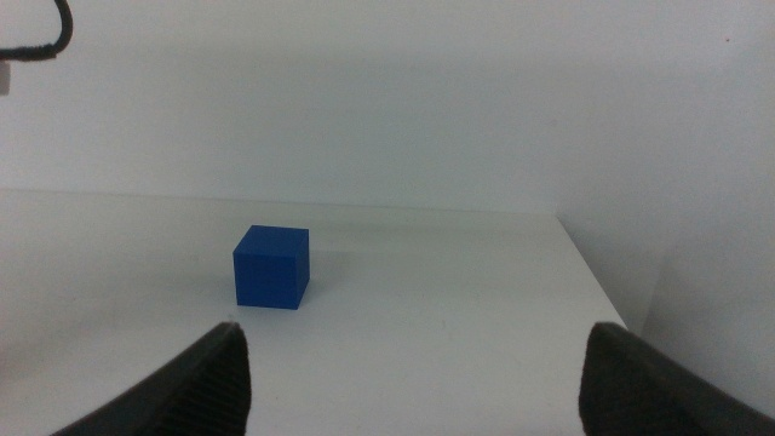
How far off is the blue cube from whoever took this picture?
Options: 44.2 cm | 67.3 cm
44.2 cm
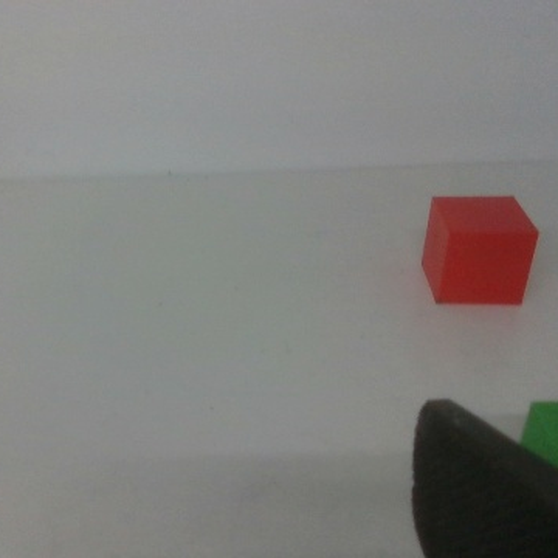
How far off is the red cube from whoever took this picture?
Options: 21.1 cm | 41.0 cm | 79.8 cm
41.0 cm
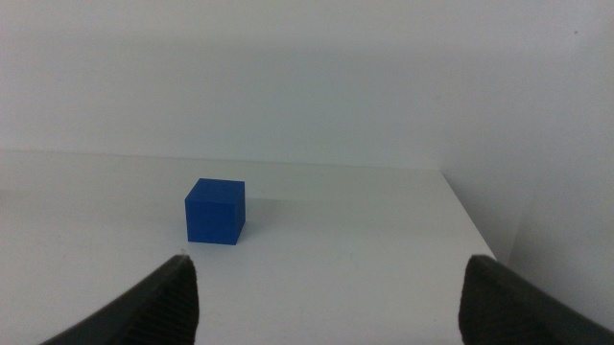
How far off is the blue cube from whoever took this picture?
Options: 92.4 cm | 193.2 cm | 44.2 cm | 403.7 cm
44.2 cm
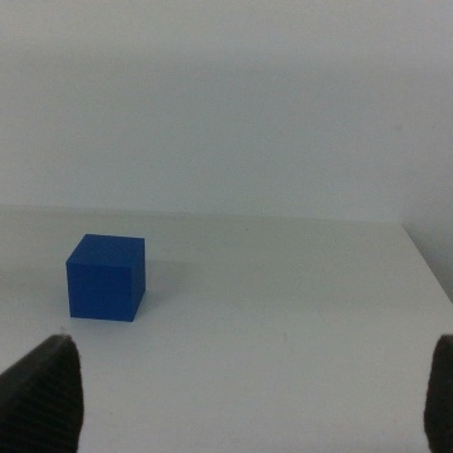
How far off is the blue cube from whoever took this picture?
Options: 91.1 cm | 191.1 cm | 43.5 cm
43.5 cm
